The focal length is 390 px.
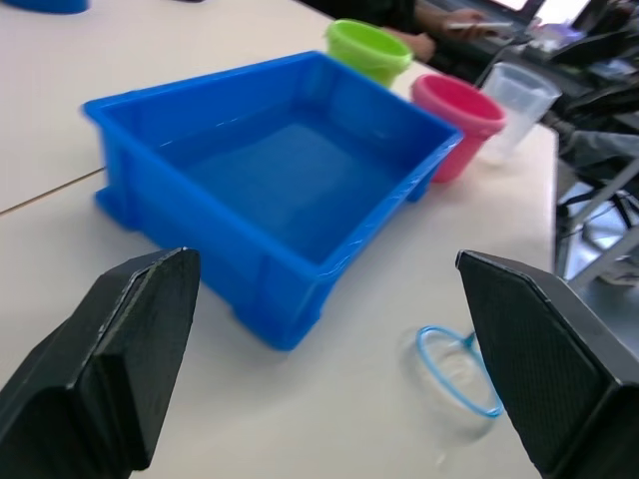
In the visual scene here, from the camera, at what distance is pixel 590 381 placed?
58 mm

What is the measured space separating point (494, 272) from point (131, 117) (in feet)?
0.764

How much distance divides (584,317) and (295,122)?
1.243ft

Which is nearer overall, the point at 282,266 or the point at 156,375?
the point at 156,375

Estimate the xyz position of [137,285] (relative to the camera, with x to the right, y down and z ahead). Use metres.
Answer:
(-0.033, 0.008, 0.069)

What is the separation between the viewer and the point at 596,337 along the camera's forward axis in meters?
0.061

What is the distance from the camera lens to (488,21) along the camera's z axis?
1111 mm

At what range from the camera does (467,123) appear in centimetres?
37.9

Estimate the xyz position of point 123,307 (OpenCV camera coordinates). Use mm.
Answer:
(-33, 11, 64)

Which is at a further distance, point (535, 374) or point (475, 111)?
point (475, 111)

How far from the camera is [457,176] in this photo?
44.7 centimetres

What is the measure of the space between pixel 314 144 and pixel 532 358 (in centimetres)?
34.7

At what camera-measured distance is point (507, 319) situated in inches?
3.09

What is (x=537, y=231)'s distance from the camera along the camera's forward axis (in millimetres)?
430

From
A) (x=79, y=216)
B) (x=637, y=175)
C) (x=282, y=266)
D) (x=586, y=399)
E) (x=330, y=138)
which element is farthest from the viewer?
(x=637, y=175)

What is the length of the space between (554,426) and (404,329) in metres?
0.195

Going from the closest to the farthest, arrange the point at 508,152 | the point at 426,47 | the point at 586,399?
1. the point at 586,399
2. the point at 508,152
3. the point at 426,47

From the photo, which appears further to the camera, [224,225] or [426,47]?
[426,47]

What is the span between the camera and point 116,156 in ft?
0.696

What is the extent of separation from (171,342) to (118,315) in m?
0.020

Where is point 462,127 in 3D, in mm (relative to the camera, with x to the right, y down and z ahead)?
(140, -112, 382)

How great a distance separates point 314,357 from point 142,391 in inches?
6.47

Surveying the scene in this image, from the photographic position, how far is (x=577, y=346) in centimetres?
6.0
